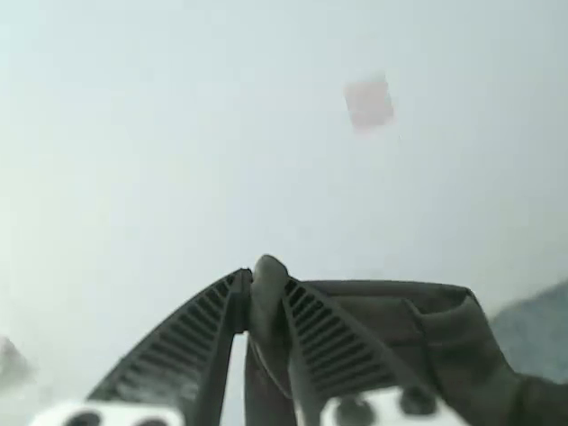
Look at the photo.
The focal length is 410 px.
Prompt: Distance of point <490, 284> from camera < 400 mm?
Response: No.

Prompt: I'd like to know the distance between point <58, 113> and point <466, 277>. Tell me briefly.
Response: Between point <58, 113> and point <466, 277>, the distance is 604 mm.

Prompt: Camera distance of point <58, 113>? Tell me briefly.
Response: Along the camera's viewing axis, point <58, 113> is 495 mm out.

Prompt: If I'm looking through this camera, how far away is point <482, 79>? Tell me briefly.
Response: Seen from the camera, point <482, 79> lies at a depth of 539 mm.

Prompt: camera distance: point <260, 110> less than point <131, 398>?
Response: No.

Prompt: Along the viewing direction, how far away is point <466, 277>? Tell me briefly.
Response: Measured from the camera, point <466, 277> is 616 mm away.

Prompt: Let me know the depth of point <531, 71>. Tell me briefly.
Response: From the lens, point <531, 71> is about 541 mm away.

